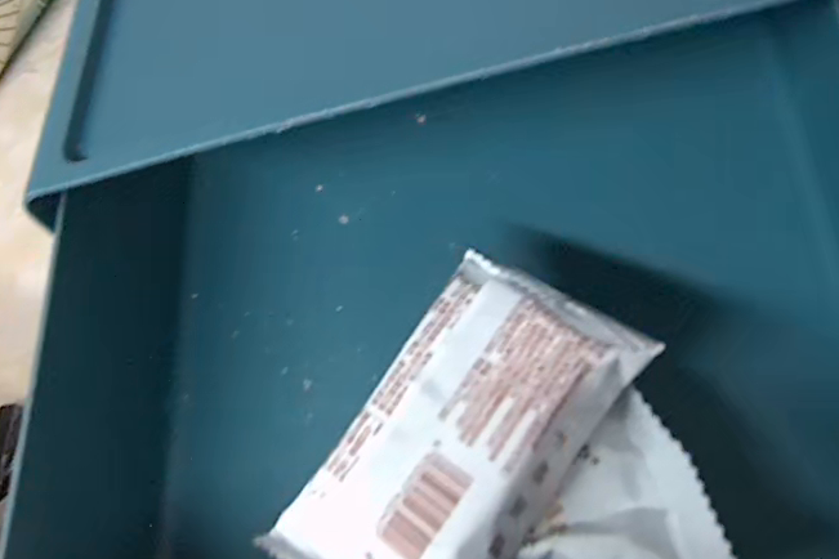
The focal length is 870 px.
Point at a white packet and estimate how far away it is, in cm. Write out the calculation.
Location: (401, 535)
Opposite edges: (371, 399), (544, 510)
Size in pixels = √((544 - 371)² + (510 - 399)²) = 206 px
True size ≈ 4.3 cm
Depth = focal length × true size / size in pixels = 870 × 4.3 / 206 = 18.2 cm
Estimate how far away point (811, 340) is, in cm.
19.4
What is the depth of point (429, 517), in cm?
17.7
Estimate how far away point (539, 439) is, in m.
0.176
